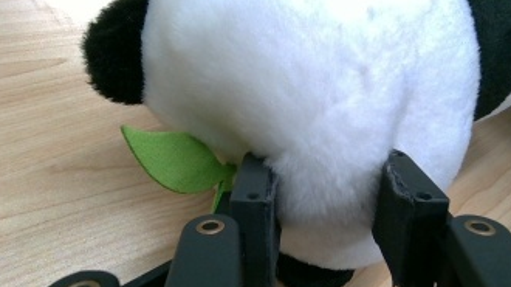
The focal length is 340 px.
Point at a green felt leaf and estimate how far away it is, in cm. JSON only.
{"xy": [174, 157], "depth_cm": 11.0}
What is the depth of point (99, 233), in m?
0.13
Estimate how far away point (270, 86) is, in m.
0.10
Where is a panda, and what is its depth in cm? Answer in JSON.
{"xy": [315, 75], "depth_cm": 9.5}
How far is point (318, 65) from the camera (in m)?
0.09
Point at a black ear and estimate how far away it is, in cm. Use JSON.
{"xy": [112, 36], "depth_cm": 11.0}
